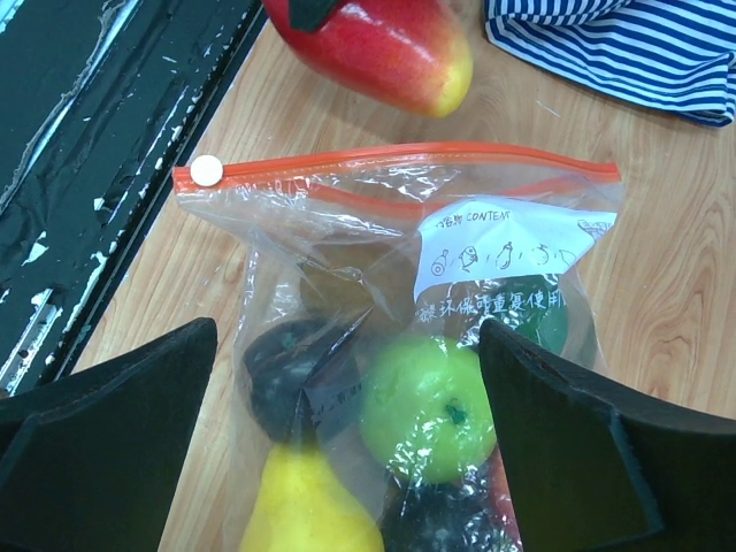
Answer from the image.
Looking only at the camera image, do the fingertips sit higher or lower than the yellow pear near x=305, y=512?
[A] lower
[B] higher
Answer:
[B]
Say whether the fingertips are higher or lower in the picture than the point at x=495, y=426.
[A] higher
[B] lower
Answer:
[A]
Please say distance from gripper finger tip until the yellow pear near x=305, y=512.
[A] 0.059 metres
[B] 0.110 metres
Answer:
[B]
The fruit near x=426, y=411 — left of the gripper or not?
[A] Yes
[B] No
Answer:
[B]
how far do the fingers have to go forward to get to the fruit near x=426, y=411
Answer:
0.006 metres
